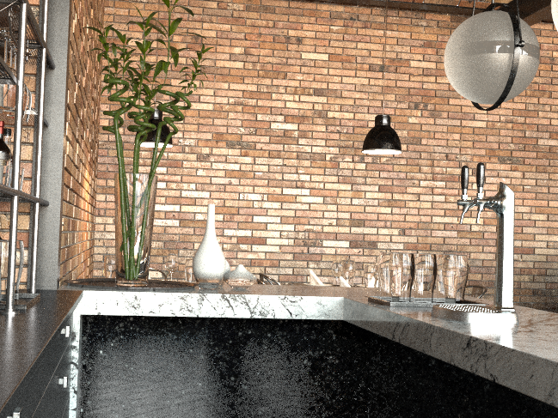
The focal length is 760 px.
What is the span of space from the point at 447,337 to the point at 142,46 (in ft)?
6.19

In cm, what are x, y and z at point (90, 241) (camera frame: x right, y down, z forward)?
(-159, 28, 636)

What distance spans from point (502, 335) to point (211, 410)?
1.65m

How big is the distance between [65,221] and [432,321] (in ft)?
6.09

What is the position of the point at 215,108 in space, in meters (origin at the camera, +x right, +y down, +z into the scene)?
(-0.63, -0.99, 7.48)

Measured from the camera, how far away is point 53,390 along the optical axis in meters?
2.32

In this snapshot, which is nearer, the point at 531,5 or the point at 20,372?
the point at 20,372

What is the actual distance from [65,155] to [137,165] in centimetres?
37

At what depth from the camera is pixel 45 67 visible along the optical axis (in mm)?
2780

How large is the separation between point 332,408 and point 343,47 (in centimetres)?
496

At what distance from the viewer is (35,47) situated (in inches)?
109

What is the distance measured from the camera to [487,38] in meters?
2.71

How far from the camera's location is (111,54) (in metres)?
7.29

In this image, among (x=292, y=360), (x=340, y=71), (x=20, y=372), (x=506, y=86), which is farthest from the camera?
(x=340, y=71)

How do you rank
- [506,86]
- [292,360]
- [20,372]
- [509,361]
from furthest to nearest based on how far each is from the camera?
1. [292,360]
2. [506,86]
3. [509,361]
4. [20,372]

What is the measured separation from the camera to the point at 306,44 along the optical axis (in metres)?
7.69

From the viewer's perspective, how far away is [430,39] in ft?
26.1

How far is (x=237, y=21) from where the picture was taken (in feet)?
24.8

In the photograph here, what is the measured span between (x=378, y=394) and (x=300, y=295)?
1.94 ft

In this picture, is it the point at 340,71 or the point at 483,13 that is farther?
the point at 340,71

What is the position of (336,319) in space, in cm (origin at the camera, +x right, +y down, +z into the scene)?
(25, 49, 335)

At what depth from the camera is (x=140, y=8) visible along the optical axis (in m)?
7.37

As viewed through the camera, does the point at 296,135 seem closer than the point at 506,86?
No
